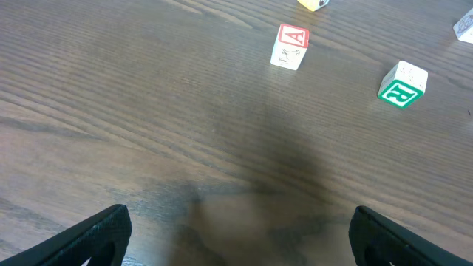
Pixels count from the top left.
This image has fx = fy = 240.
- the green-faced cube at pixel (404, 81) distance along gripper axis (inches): 6.1
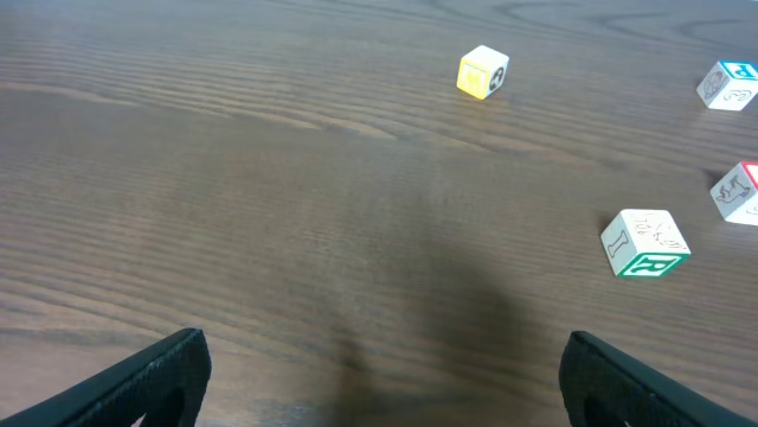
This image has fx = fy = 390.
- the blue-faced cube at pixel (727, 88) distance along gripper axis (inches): 10.7
